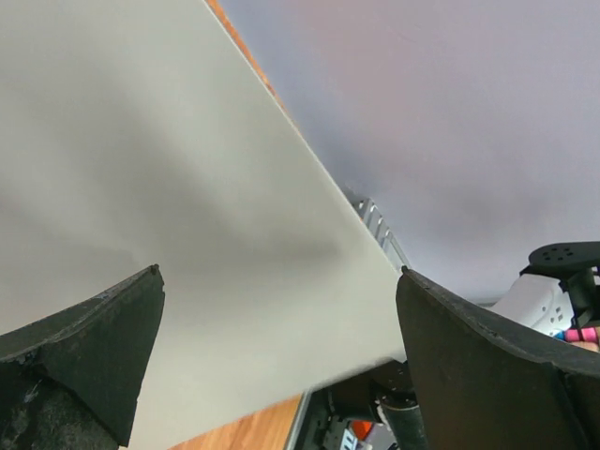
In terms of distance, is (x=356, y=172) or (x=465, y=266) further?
(x=465, y=266)

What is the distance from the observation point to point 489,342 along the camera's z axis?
8.5 cm

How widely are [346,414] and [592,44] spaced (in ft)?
1.58

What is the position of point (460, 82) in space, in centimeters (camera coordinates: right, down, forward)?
(19.4, -17.3, 49.7)

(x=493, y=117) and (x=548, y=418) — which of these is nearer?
(x=548, y=418)

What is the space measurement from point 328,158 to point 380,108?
0.12 m

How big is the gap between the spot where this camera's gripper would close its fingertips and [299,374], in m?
0.08

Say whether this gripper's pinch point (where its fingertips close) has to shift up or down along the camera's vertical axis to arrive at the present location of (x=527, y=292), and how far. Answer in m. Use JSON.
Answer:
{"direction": "down", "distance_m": 0.064}

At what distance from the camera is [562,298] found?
1.606 feet

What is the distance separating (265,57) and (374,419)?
469 millimetres

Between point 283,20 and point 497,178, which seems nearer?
point 283,20

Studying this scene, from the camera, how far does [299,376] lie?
7.95 inches

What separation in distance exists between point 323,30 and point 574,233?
1.519 feet

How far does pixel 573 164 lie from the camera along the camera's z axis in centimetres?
52.9

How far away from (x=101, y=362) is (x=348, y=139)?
1.797 feet

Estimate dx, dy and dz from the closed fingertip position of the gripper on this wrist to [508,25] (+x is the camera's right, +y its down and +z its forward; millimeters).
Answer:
(230, -231, 290)

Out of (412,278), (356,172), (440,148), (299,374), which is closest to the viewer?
(412,278)

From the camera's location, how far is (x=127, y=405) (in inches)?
4.42

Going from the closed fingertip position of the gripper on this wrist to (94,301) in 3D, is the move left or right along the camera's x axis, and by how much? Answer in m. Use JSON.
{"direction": "left", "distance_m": 0.047}

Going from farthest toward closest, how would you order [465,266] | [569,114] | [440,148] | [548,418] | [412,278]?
[465,266] → [440,148] → [569,114] → [412,278] → [548,418]

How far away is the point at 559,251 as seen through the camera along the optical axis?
0.52 meters

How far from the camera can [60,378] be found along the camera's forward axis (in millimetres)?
76

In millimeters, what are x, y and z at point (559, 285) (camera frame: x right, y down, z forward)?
(309, 72, 492)

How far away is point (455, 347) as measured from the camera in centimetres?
10.1

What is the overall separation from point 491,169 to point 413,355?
0.51 meters

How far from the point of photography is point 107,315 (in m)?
0.10

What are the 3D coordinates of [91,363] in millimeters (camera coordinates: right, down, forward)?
(-48, 32, 89)
